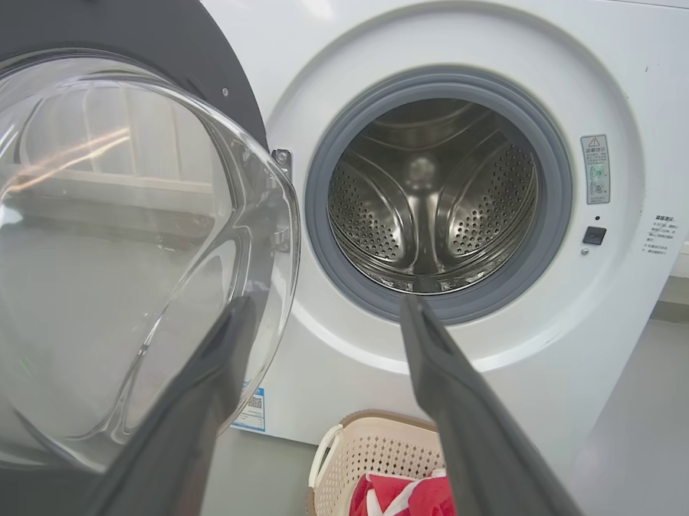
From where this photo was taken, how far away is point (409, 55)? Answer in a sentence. The distance between the lens and point (409, 55) is 0.414 m.
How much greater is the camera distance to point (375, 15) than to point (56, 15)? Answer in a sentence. Relative to point (56, 15), point (375, 15) is further back by 0.200 m.
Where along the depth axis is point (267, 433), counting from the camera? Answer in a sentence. Point (267, 433) has a depth from the camera of 0.661 m.
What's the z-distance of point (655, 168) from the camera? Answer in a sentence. Point (655, 168) is at a depth of 0.418 m.
